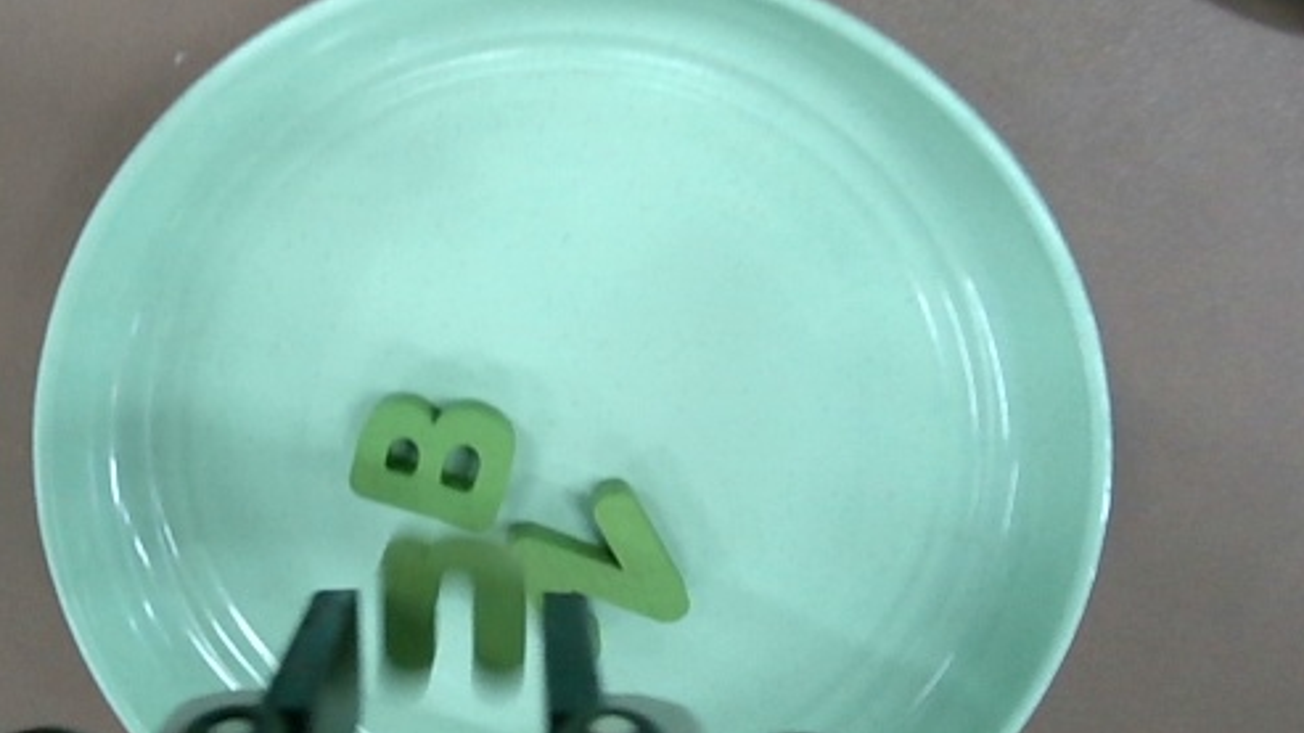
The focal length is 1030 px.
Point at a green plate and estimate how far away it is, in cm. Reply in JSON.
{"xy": [715, 239], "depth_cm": 19.8}
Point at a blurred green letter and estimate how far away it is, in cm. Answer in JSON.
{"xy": [456, 562], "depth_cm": 19.5}
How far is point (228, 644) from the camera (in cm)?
21.7
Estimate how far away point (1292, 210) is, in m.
0.197
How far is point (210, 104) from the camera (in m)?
0.175
